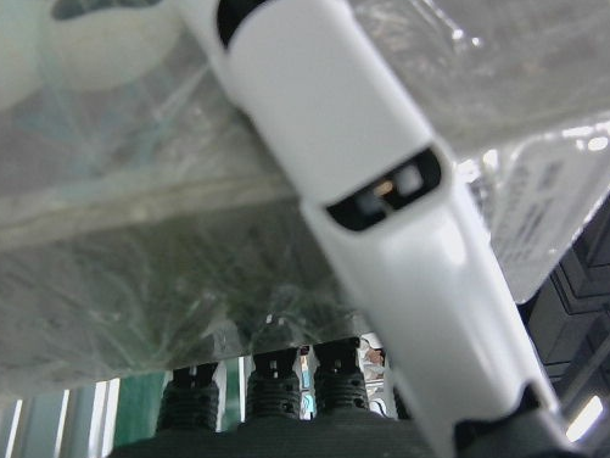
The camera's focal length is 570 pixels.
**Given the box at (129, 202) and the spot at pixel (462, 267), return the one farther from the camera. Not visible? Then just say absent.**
The box at (129, 202)

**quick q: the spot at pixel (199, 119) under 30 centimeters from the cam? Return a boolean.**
True

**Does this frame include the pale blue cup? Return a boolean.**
False

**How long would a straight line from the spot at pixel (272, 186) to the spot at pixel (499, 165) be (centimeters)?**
Approx. 4.6 centimeters

